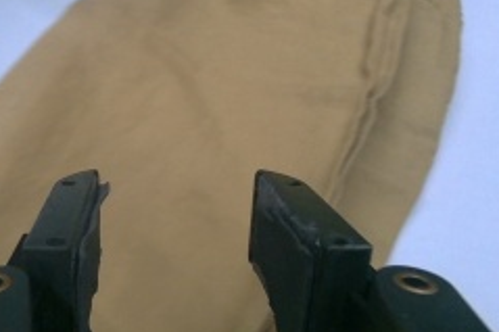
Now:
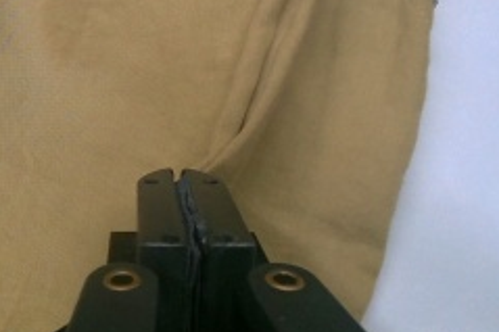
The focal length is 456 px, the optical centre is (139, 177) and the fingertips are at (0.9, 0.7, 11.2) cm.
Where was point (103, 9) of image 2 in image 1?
[273, 4]
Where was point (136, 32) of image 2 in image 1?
[295, 15]
